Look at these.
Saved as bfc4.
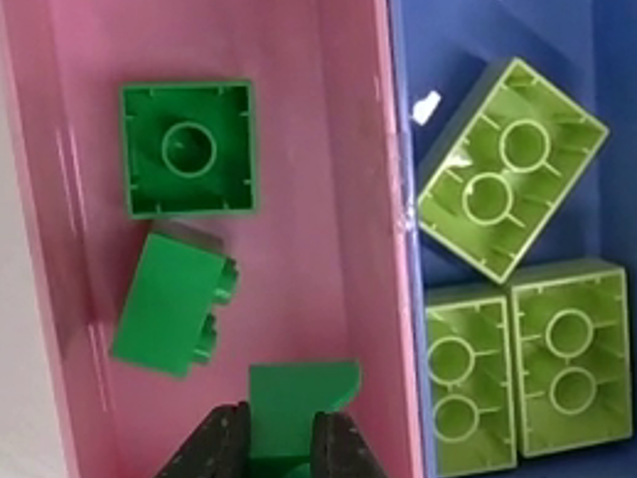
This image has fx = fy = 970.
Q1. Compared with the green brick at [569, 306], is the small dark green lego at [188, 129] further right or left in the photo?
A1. left

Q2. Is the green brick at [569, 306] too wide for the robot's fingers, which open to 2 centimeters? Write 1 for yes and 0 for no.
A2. 1

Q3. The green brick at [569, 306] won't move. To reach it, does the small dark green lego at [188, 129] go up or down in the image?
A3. down

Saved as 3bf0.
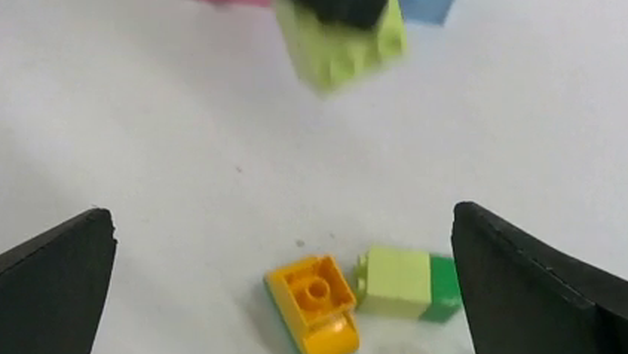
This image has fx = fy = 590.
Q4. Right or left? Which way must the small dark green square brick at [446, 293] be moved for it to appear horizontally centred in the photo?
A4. left

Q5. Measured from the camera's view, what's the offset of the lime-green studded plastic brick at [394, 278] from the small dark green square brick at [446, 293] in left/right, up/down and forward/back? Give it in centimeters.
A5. left 3.1 centimeters / up 0.9 centimeters / forward 0.1 centimeters

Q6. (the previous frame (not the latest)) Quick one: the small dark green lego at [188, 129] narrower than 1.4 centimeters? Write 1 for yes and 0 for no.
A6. 0

